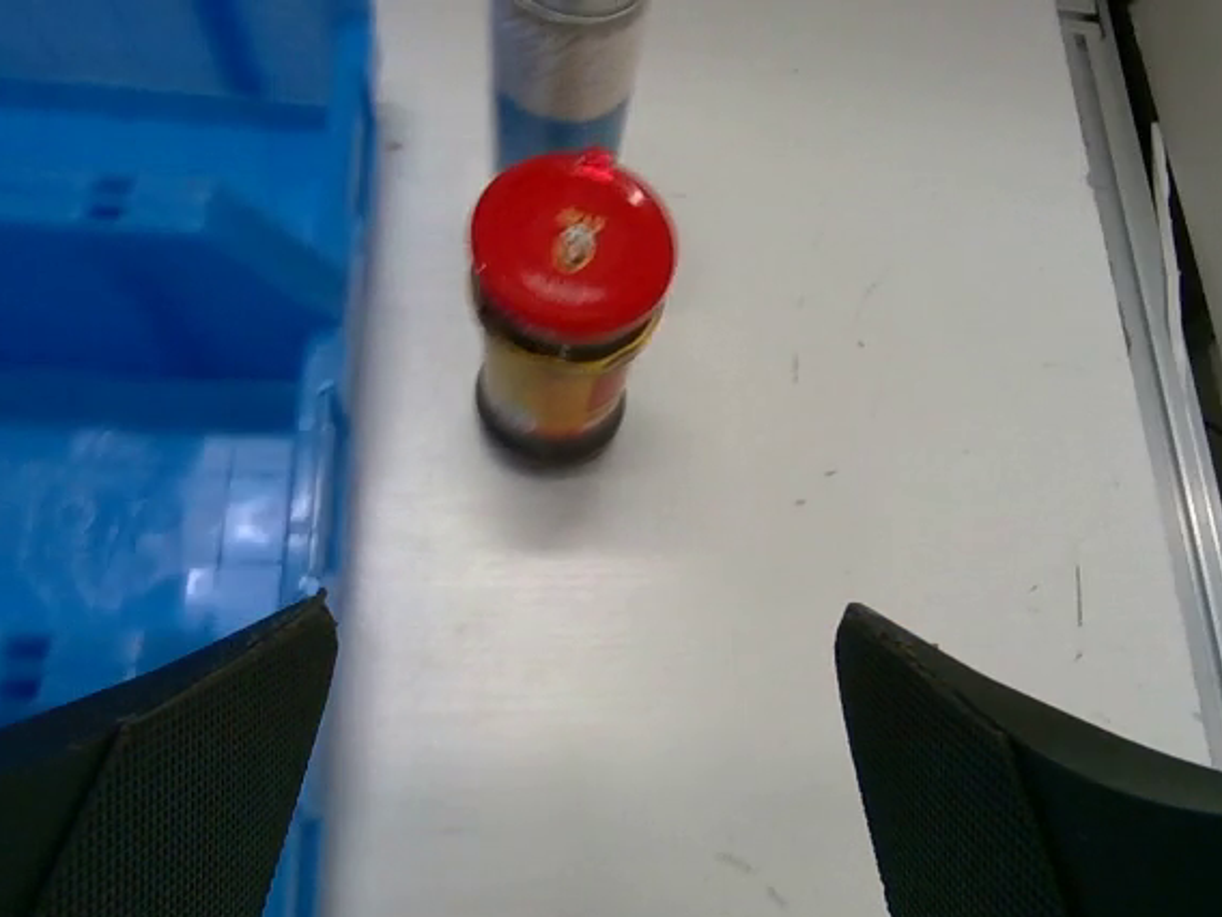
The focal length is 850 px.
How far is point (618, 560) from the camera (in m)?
0.376
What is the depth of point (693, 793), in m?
0.352
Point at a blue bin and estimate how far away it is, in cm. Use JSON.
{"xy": [117, 367], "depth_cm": 35.7}
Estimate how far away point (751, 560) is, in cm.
38.5
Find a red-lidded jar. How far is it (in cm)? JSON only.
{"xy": [571, 237], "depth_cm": 26.2}
